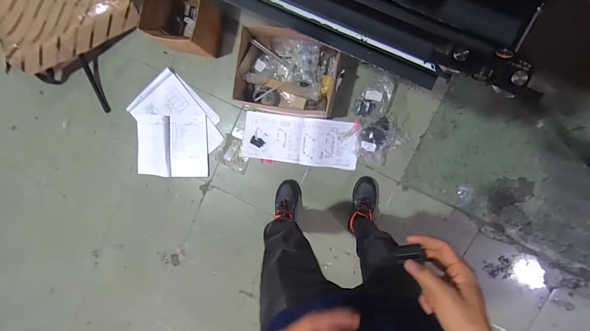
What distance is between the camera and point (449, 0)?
0.227 m

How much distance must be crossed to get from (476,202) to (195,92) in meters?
1.286

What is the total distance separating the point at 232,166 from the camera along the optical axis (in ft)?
4.087

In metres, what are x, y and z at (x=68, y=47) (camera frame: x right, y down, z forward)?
(-0.856, -0.448, 1.046)

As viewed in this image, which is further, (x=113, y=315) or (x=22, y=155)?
(x=113, y=315)

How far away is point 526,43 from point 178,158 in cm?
140.5

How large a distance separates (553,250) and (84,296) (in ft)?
7.066

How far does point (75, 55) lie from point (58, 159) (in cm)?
49.5

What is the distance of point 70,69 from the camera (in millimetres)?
1137

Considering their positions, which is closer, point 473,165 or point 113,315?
point 473,165

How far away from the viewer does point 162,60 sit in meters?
1.158

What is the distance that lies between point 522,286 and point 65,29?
2084mm

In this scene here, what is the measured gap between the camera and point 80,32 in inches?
40.71

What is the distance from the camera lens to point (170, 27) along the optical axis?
1.076m

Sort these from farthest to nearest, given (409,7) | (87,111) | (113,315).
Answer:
(113,315) → (87,111) → (409,7)

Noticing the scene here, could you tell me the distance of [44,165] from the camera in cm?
127.0

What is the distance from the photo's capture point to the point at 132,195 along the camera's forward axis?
4.255ft

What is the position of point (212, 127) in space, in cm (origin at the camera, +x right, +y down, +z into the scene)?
(-36.6, -16.7, 122.9)

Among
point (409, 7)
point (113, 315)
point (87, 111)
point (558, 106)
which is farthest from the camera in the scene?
point (113, 315)

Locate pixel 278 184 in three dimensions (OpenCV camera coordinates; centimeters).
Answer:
(-7.4, 8.5, 124.7)

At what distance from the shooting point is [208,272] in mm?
1359

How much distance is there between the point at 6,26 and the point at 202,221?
999 millimetres

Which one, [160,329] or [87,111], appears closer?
[87,111]
